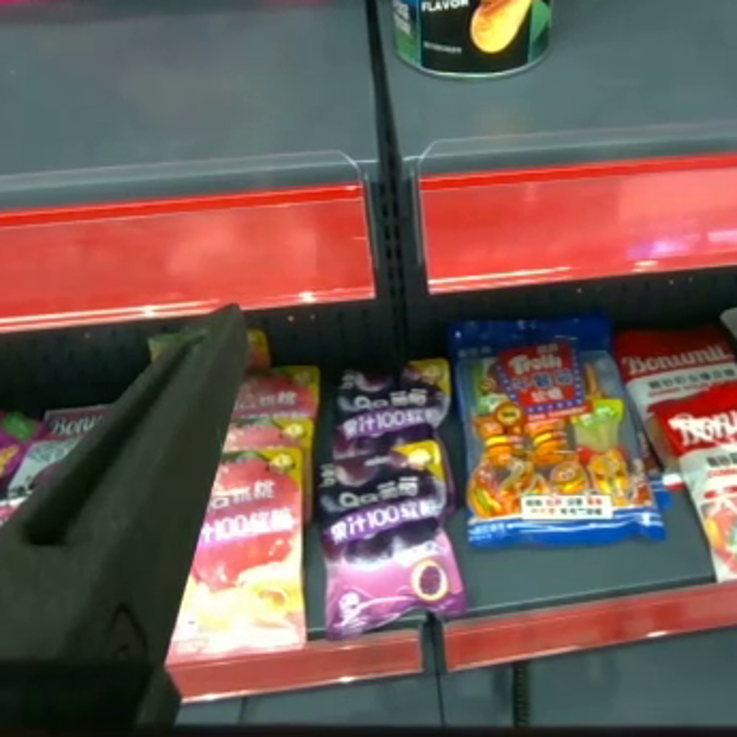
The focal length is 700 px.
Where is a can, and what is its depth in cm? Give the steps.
Pixel: (473, 11)
Endpoints: (394, 23), (550, 23)
Size in the image = 550 − 394 = 156 px
Real size ≈ 6.2 cm
Distance from the camera = focal length × real size ÷ size in the image = 700 × 6.2 ÷ 156 = 27.8 cm
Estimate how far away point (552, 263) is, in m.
0.242
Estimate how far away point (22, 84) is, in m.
0.279
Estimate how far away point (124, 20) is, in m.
0.323
